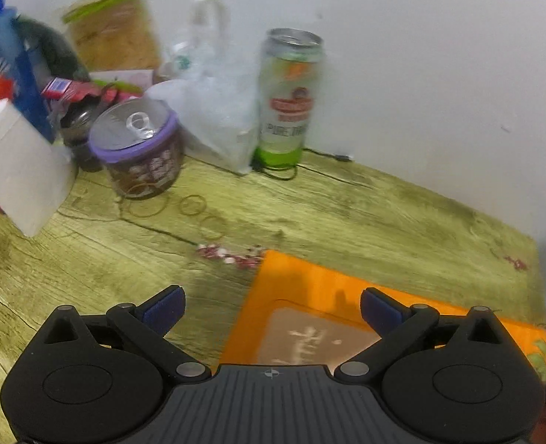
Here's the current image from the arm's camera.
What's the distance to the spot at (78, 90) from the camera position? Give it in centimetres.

Roughly 27.7 centimetres from the viewpoint.

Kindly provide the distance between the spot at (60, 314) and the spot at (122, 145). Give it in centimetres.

roughly 20.6 centimetres

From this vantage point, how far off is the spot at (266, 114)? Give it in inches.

Looks like 10.7 inches.

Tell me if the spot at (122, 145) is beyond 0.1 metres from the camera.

yes

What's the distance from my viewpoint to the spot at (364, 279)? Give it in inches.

10.7 inches from the camera.

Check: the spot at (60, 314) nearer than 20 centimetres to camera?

yes

